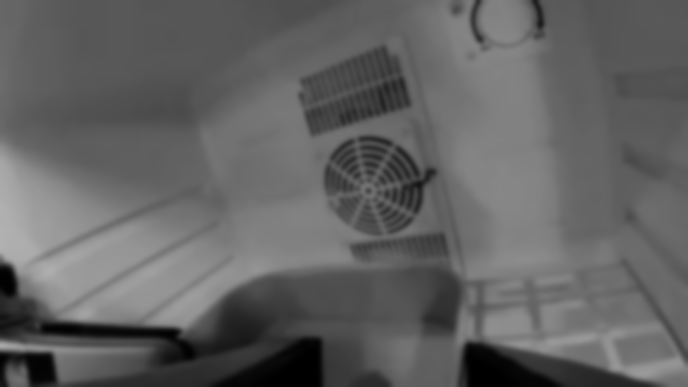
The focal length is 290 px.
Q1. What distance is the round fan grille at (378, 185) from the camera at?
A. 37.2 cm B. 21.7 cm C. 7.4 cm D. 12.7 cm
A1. B

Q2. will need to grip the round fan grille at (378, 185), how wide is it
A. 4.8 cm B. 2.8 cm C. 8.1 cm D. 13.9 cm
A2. C

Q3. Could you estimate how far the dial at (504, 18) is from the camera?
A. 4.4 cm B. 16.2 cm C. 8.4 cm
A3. B

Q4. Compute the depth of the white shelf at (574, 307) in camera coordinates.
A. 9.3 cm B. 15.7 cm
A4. B

